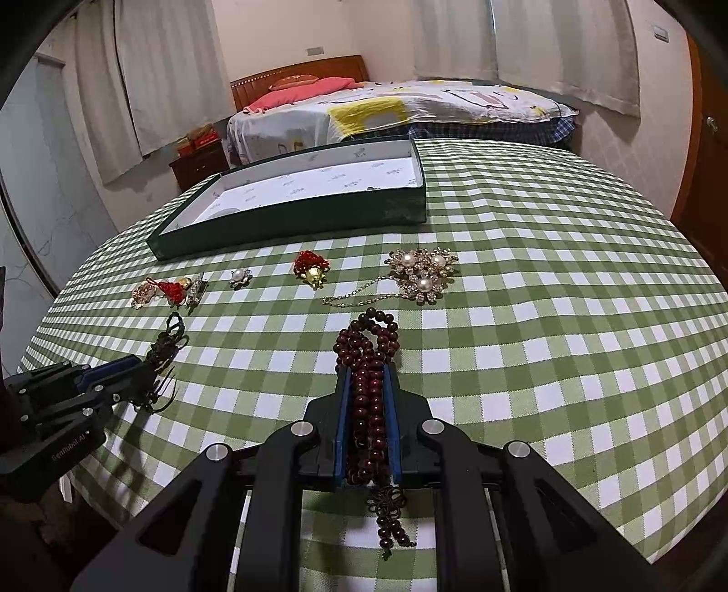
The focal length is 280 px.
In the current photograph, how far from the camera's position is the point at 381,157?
37.4 centimetres

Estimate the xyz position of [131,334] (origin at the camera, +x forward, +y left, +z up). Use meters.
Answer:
(0.196, 0.229, -0.028)

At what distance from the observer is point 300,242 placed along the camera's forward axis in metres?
0.242

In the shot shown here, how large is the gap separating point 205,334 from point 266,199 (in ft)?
0.743

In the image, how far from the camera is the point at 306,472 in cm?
6.1

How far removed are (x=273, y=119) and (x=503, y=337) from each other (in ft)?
3.648

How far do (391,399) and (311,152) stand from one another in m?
0.405

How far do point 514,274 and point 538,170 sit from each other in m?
0.265

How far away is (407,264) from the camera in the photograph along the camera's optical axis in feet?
0.592

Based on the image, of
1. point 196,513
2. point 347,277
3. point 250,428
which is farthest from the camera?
point 347,277

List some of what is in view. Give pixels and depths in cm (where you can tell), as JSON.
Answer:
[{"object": "bed", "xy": [410, 109], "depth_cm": 61.6}, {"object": "pearl cluster brooch", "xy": [423, 273], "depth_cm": 17.5}, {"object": "dark red bead bracelet", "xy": [366, 337]}, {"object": "wooden nightstand", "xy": [200, 164], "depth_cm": 172.1}]

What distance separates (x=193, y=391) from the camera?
0.146 meters

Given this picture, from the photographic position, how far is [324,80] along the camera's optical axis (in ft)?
5.772

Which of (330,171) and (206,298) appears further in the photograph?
(330,171)

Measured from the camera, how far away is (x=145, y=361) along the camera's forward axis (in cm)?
14.7

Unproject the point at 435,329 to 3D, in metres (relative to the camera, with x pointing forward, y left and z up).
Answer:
(0.156, -0.038, -0.014)

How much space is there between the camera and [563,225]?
0.211m

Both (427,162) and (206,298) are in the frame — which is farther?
(427,162)
